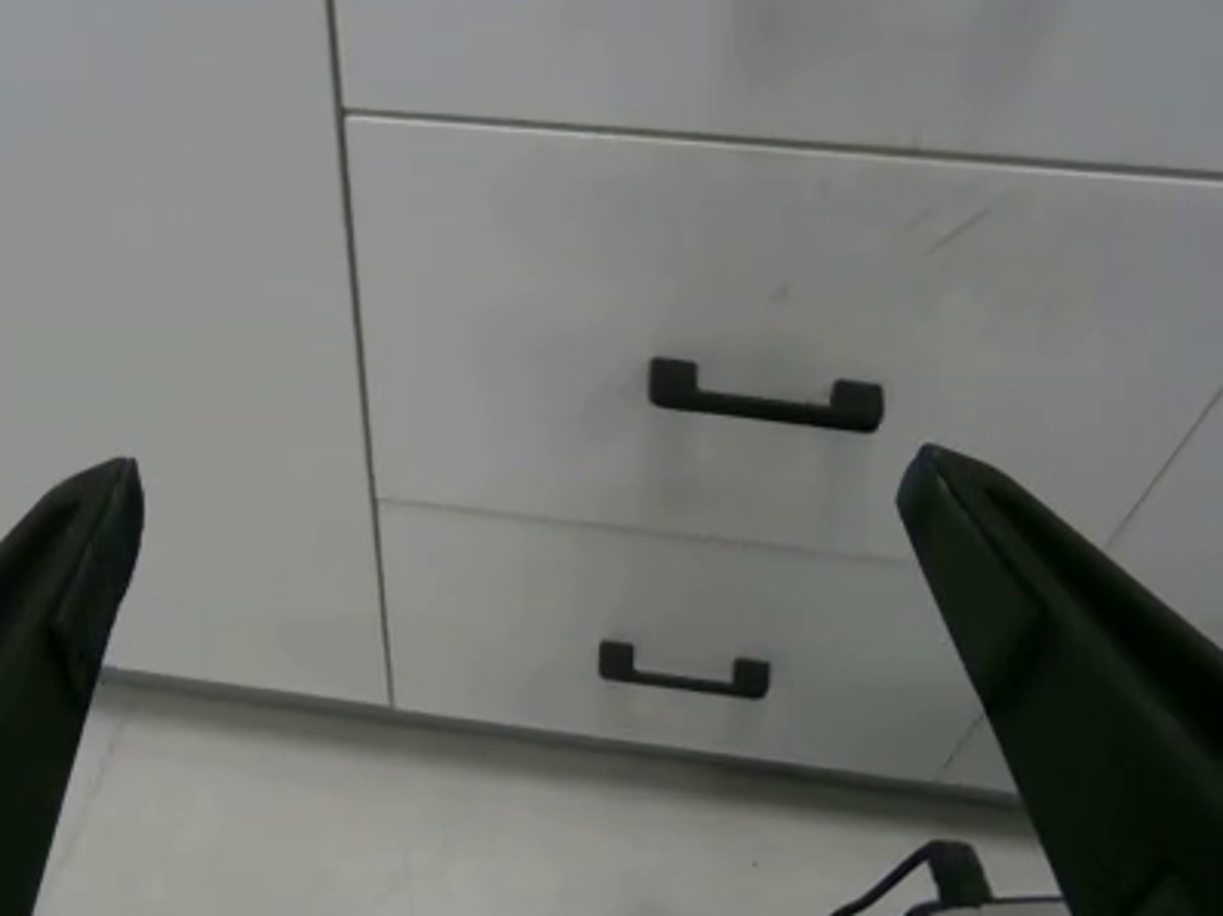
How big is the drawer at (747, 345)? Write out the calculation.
Physical size ≈ 35.1 cm
Opposite edges: (365, 317), (1220, 381)
Size in pixels = sqrt((1220 - 365)^2 + (381 - 317)^2) = 857 px
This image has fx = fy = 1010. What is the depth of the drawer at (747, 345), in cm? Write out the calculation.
Depth = focal length * physical size / size in pixels = 1010 * 35.1 / 857 = 41.4 cm
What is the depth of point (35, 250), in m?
0.444
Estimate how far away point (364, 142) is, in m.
0.383
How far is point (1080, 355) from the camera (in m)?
0.404
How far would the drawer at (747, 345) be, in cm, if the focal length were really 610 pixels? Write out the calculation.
Depth = focal length * physical size / size in pixels = 610 * 35.1 / 857 = 25.0 cm
